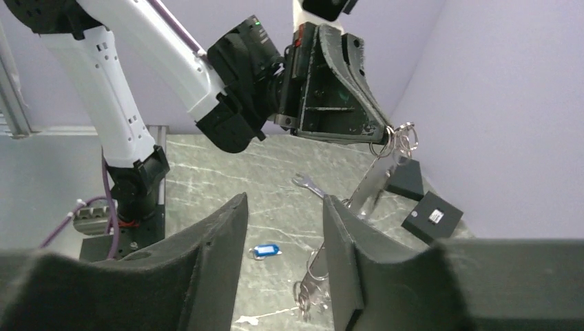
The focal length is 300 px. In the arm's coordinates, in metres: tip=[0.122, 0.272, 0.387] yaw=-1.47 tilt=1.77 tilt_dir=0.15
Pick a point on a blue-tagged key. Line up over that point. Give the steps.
Blue-tagged key: pixel (268, 249)
Where the gripper would land: below the image
Error right in the image ~ 0.028 m
Error up in the image ~ 0.243 m
Image right, in the arm's axes = (cos(yaw), sin(yaw)) = (cos(-1.47), sin(-1.47)) = (0.101, -0.995)
Image up, in the arm's axes = (-sin(yaw), cos(yaw)) = (0.995, 0.101)
Move = error right * image right + error up * image up = 0.028 * (0.101, -0.995) + 0.243 * (0.995, 0.101) = (0.245, -0.003) m
New position = tip + move = (0.122, 0.272) + (0.245, -0.003) = (0.367, 0.269) m
Distance to move = sqrt(0.245**2 + (-0.003)**2) = 0.245 m
Lined up before moving (within 0.02 m)? 0.245 >= 0.02, so no
